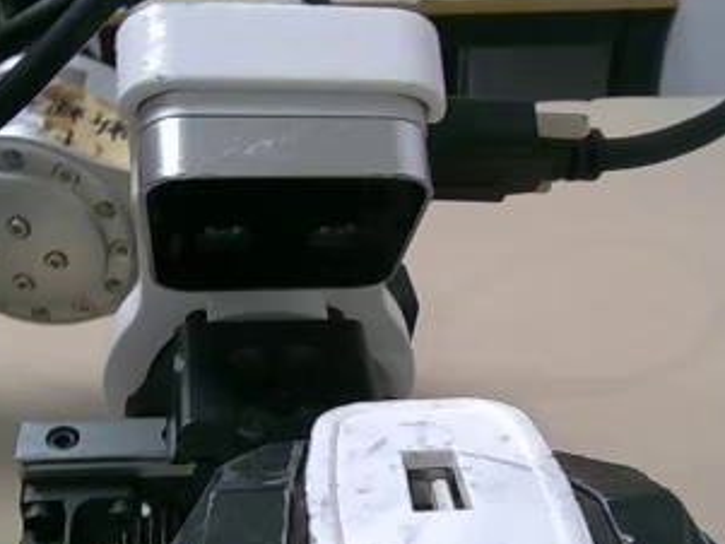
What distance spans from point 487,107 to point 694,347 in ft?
0.708

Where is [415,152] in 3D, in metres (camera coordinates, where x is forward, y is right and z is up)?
(0.143, 0.008, 0.017)

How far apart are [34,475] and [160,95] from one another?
0.065 metres

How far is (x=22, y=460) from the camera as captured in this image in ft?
0.498

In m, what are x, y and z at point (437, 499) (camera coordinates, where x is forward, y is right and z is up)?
(0.078, 0.006, -0.019)

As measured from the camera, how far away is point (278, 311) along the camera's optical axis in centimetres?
17.8

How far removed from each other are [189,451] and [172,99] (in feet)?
0.189

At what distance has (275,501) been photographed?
0.251 ft

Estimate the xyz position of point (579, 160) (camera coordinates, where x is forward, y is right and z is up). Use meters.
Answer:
(0.167, 0.037, 0.019)

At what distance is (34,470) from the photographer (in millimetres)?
153

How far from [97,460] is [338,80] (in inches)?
2.88

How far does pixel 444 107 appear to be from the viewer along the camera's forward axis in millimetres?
147

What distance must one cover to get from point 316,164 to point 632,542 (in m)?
0.081

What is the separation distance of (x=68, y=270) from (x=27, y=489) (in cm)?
9.5

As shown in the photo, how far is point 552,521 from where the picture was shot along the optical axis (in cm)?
7.2

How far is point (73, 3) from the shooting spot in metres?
0.155

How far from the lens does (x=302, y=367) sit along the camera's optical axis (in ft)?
0.554

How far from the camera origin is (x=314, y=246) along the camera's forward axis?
15.8 cm
